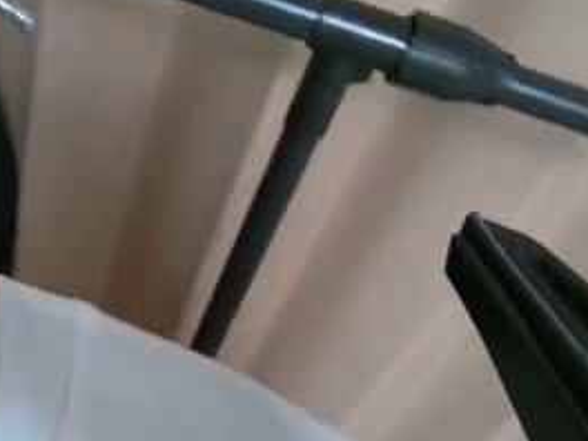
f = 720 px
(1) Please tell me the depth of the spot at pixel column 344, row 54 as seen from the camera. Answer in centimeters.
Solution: Approximately 38.3 centimeters
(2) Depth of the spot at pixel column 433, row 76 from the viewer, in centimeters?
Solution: Approximately 38.3 centimeters
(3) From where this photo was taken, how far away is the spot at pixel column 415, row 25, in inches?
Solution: Approximately 14.8 inches
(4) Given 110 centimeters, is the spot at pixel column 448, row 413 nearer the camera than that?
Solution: Yep
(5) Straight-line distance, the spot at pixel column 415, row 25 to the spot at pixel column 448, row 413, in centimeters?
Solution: Approximately 59.0 centimeters
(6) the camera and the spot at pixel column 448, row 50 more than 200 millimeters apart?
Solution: Yep
